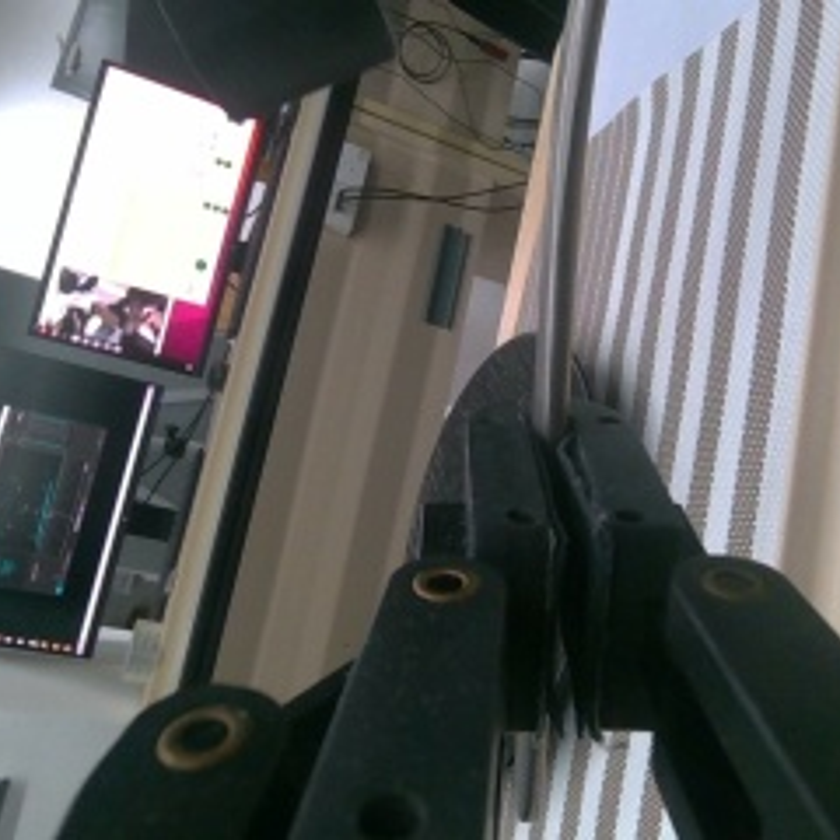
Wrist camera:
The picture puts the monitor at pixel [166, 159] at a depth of 1.6 m.
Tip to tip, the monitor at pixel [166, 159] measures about 0.6 m.
